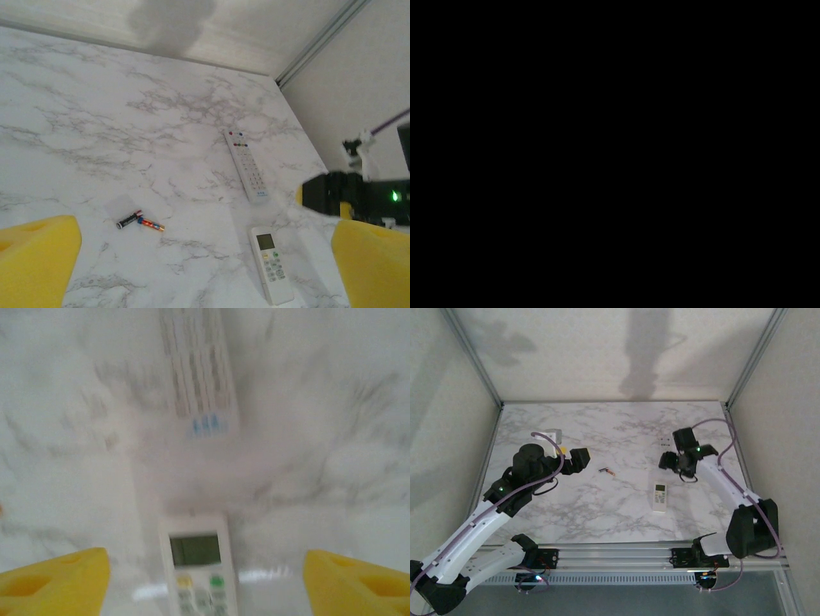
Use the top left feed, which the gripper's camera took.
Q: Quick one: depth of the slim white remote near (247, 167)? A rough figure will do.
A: 0.54 m
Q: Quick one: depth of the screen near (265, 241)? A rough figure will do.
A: 0.46 m
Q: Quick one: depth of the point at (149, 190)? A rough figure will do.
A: 0.42 m
